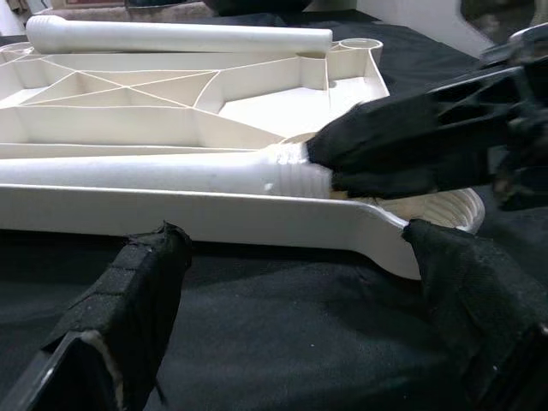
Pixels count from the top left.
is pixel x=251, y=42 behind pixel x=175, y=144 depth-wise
yep
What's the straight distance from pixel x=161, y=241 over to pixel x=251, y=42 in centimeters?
The distance is about 39.3 centimeters.
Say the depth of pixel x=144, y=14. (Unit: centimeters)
Roughly 102.1 centimeters.
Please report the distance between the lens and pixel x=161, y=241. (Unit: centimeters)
8.4 centimeters, roughly.
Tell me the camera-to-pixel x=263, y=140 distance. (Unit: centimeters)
Roughly 25.5 centimeters from the viewpoint.
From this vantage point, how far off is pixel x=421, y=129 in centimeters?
I'd estimate 12.0 centimeters.
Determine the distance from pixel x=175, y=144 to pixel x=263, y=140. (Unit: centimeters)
The distance is about 9.2 centimeters.
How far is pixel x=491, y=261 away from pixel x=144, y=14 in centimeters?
Approximately 119.5 centimeters.
